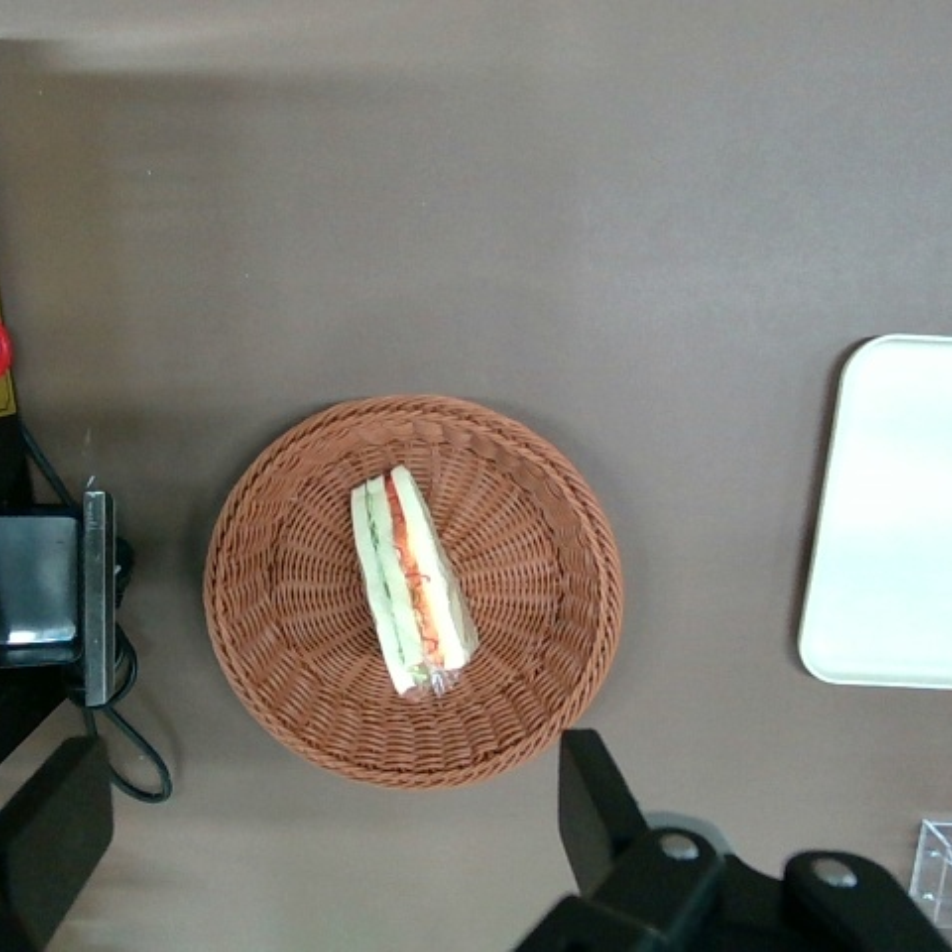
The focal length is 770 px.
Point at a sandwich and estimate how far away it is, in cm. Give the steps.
Location: (427, 635)
Edges: (367, 597), (450, 569)
Size in pixels = √((450 − 367)² + (597 − 569)²) = 88 px
Real size ≈ 5.6 cm
Distance = focal length × real size / size in pixels = 770 × 5.6 / 88 = 49.0 cm
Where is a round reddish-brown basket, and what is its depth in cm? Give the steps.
Location: (520, 524)
Edges: (205, 592), (621, 592)
Size in pixels = 621 − 205 = 416 px
Real size ≈ 29.1 cm
Distance = focal length × real size / size in pixels = 770 × 29.1 / 416 = 53.9 cm
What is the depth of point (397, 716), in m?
0.601
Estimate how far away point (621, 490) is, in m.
0.575
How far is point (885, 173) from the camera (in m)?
0.518
